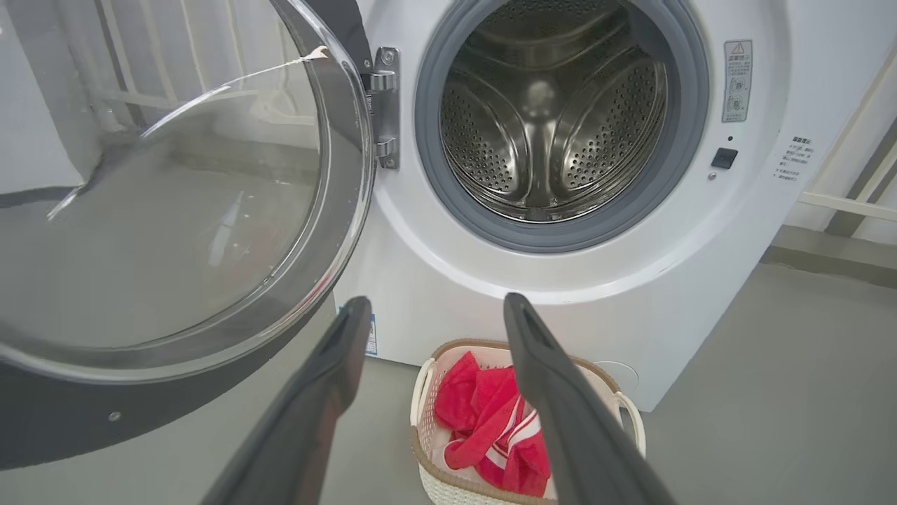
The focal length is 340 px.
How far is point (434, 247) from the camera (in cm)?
50.6
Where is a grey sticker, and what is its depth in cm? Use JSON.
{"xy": [737, 80], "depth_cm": 33.7}
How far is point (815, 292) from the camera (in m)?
0.964
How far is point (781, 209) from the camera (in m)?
0.374
